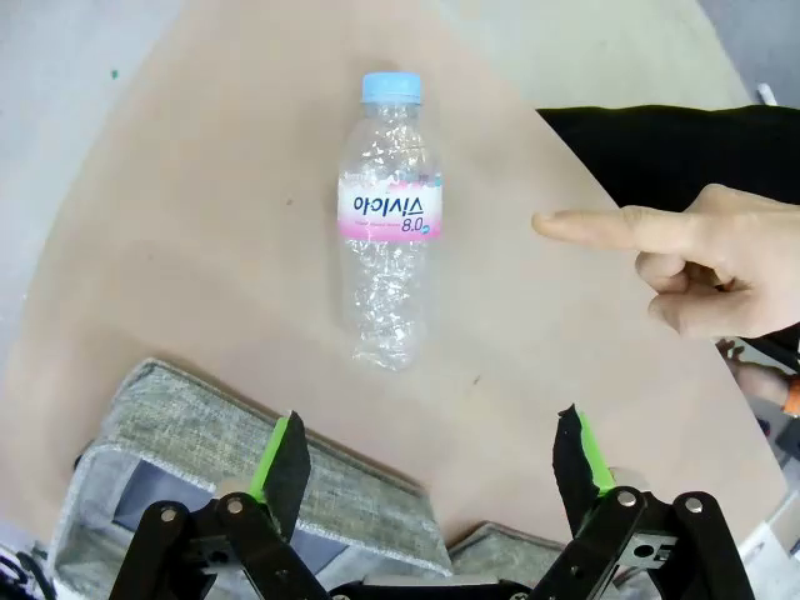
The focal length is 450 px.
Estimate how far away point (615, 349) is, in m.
0.360
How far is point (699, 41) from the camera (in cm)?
110.0
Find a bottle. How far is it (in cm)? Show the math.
Pixel: (389, 233)
Edge pixels: (336, 220), (441, 220)
Apparent size = 441 - 336 = 105 px
Actual size ~ 5.7 cm
Depth = focal length * actual size / apparent size = 450 * 5.7 / 105 = 24.4 cm
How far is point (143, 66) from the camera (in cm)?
21.2
